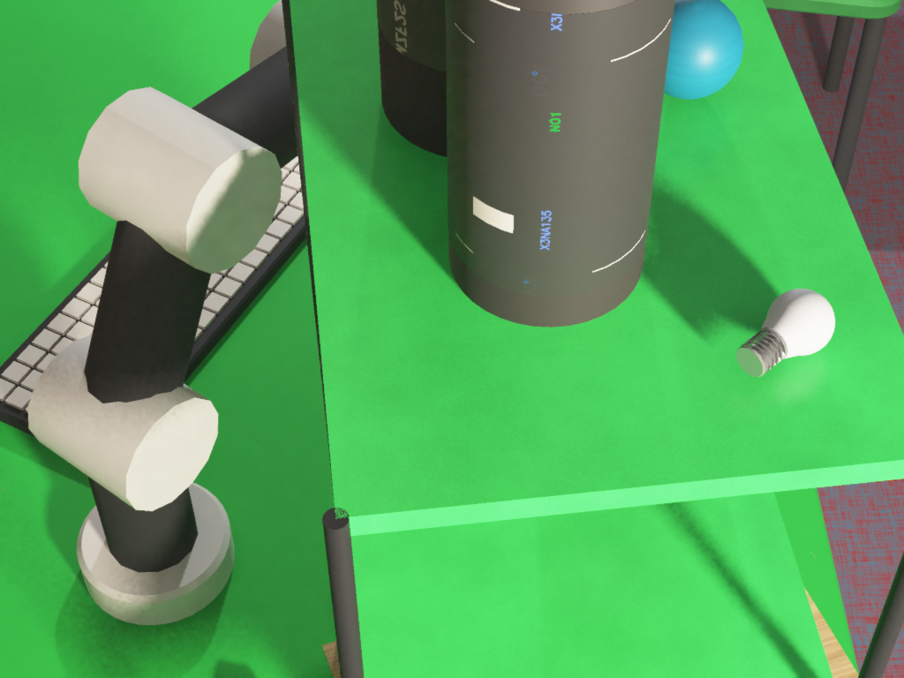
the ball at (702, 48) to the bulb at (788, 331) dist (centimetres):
12.9
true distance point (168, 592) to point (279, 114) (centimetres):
33.3
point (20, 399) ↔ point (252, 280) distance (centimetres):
20.8
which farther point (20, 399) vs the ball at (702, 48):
point (20, 399)
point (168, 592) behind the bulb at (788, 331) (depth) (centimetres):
55.8
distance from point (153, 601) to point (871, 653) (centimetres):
60.3
